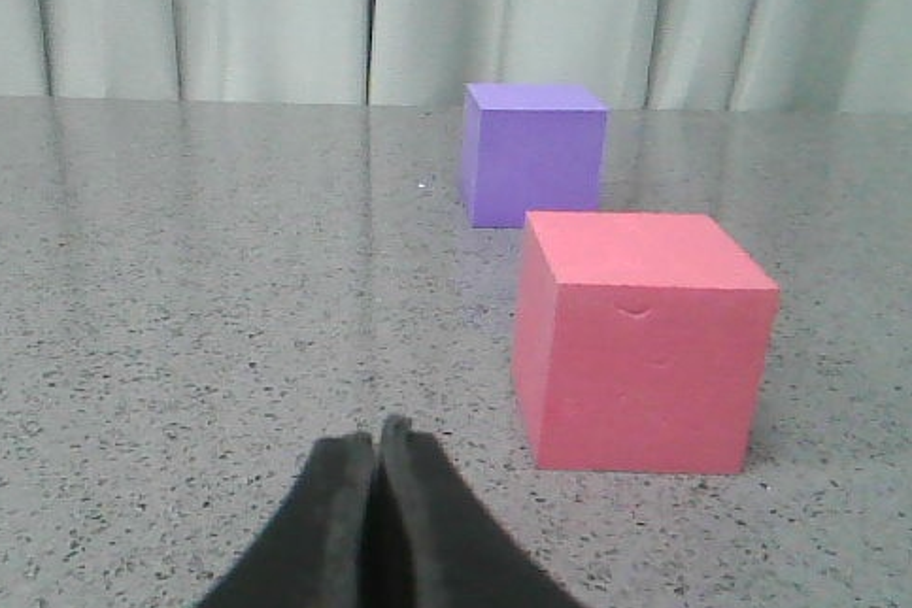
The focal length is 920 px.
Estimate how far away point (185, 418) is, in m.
0.292
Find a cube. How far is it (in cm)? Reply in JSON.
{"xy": [646, 312], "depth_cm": 24.9}
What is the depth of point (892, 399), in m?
0.313
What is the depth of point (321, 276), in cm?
40.1
